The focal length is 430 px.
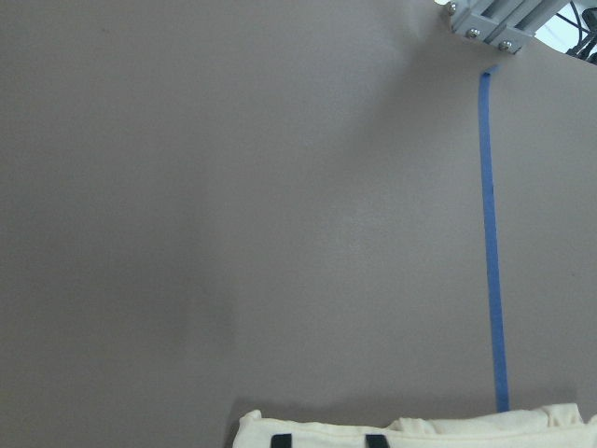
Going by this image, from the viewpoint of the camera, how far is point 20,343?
8.01 inches

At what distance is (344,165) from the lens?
28.9 centimetres

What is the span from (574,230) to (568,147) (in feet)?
0.249

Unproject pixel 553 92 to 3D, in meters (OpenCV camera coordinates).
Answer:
(0.224, -0.118, 0.380)

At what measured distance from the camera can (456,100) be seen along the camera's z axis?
34.0 centimetres

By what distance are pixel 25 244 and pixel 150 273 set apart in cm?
6.2

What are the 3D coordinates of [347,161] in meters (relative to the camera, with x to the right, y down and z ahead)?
(0.033, -0.044, 0.292)

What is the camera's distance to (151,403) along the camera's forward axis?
21.3 cm

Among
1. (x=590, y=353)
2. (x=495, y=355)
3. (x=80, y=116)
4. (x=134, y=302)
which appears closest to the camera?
(x=134, y=302)

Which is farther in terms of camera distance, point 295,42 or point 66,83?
point 295,42

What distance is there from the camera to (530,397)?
280 mm

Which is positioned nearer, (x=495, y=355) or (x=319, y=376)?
(x=319, y=376)

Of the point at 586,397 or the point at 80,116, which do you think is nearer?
the point at 80,116

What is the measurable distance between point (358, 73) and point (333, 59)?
21 mm

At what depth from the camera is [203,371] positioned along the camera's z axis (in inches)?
8.85

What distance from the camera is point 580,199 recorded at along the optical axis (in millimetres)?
351

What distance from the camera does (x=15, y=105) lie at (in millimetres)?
235

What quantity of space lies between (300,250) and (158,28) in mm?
169

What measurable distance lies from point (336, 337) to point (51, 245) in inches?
6.30

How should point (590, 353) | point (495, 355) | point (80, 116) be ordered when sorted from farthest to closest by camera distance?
1. point (590, 353)
2. point (495, 355)
3. point (80, 116)

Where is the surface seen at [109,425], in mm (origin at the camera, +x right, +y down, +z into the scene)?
(-89, 94, 205)

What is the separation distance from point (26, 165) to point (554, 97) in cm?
40.5

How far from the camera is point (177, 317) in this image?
0.228 m
